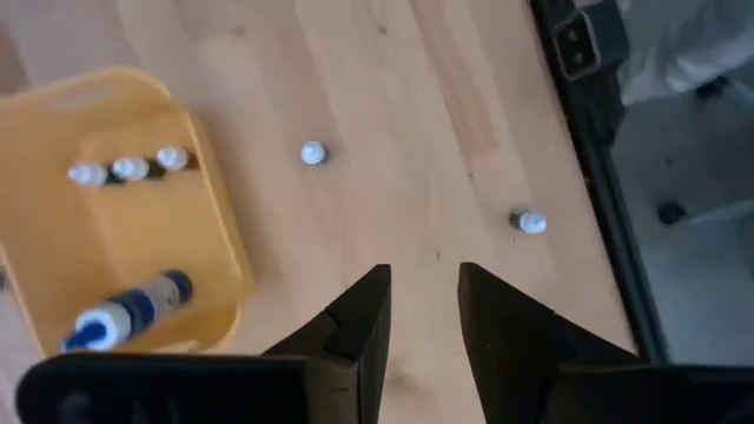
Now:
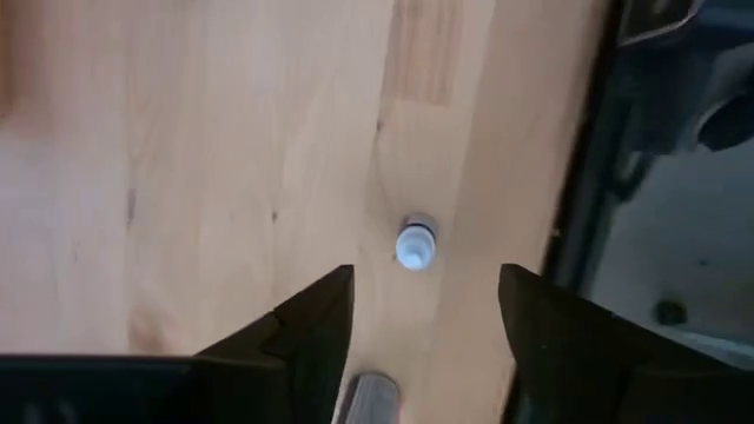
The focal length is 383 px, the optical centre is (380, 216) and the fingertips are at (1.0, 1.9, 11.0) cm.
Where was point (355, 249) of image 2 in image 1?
[491, 247]
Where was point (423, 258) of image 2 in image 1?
[544, 221]
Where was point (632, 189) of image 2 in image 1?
[611, 138]
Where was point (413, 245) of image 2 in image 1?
[533, 219]
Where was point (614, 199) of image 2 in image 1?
[604, 146]
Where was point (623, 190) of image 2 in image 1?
[607, 140]
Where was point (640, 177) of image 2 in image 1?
[612, 130]
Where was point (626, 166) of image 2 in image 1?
[600, 127]
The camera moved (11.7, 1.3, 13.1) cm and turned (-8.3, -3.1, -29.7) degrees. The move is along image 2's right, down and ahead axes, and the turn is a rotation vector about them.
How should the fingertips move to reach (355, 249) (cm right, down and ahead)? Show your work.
Same point in image 1: (491, 247)
Lens distortion: small
Corrected for the turn = (491, 247) rotated by (8.3, 3.1, 29.7) degrees = (495, 250)
Parallax in x = 495 − 355 = 140 px
Pixels from centre = 495 − 380 = 115 px
Depth = (focal length × move right − pixels from centre × move ahead) / parallax = (383 × 11.7 − 115 × 13.1) / 140 = (4481.1 − 1506.5) / 140 = 2974.6 / 140 = 21.2 cm
Right of the camera = (x − centre x) × depth / focal length = (355 − 380) × 21.2 / 383 = -1.4 cm
Down from the camera = (y − centre y) × depth / focal length = (249 − 216) × 21.2 / 383 = 1.8 cm
From the fingertips = (right, down, depth) − fingertips = (-1.4, 1.8, 21.2) − (1.0, 1.9, 11.0) = (-2.4, -0.1, 10.2) cm
If I closed now, would that point be between the fingertips? no
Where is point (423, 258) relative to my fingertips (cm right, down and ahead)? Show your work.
Same point in image 1: (544, 221)
Lens distortion: small
Corrected for the turn = (544, 221) rotated by (8.3, 3.1, 29.7) degrees = (556, 255)
Parallax in x = 556 − 423 = 133 px
Pixels from centre = 556 − 380 = 176 px
Depth = (focal length × move right − pixels from centre × move ahead) / parallax = (383 × 11.7 − 176 × 13.1) / 133 = (4481.1 − 2305.6) / 133 = 2175.5 / 133 = 16.4 cm
Right of the camera = (x − centre x) × depth / focal length = (423 − 380) × 16.4 / 383 = 1.8 cm
Down from the camera = (y − centre y) × depth / focal length = (258 − 216) × 16.4 / 383 = 1.8 cm
From the fingertips = (right, down, depth) − fingertips = (1.8, 1.8, 16.4) − (1.0, 1.9, 11.0) = (0.8, -0.1, 5.4) cm
If I closed now, would that point be between the fingertips? no
